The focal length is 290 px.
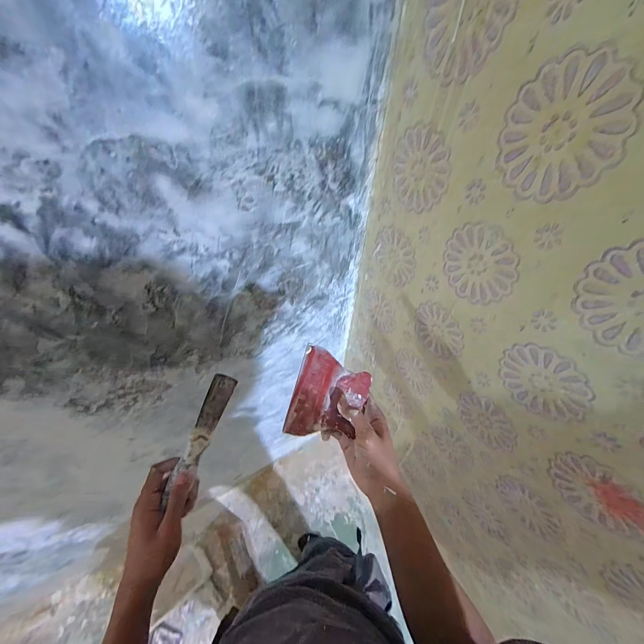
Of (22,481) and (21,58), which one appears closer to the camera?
(21,58)

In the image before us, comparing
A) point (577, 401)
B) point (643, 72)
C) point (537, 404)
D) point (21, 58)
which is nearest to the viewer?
point (643, 72)

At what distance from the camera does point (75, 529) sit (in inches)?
35.62

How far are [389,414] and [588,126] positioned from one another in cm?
74.4

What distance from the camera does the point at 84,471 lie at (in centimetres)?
67.8

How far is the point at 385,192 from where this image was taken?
1.578ft

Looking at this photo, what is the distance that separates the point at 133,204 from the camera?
1.105ft

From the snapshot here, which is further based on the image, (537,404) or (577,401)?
(537,404)

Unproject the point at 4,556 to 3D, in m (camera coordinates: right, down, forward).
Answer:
(-0.888, 0.657, 0.810)

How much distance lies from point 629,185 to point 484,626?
47.3 cm

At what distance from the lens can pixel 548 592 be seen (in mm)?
522

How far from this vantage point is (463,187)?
353 mm

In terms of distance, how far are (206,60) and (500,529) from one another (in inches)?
34.52

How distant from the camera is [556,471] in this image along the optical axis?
0.399m

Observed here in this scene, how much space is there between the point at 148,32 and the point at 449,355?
21.46 inches

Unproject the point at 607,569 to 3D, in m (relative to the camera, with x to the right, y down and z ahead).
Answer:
(0.387, 0.335, 0.392)

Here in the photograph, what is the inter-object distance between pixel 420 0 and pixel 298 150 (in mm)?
196

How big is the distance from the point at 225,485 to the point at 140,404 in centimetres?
95.6

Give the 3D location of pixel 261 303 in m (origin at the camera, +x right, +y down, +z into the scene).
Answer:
(-0.119, -0.037, 0.575)

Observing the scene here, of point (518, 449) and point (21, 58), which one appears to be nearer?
point (21, 58)

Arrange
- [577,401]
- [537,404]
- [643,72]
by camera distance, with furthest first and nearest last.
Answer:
[537,404] → [577,401] → [643,72]

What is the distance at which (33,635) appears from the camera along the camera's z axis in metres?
1.158

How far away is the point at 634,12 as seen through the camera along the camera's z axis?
0.196 metres
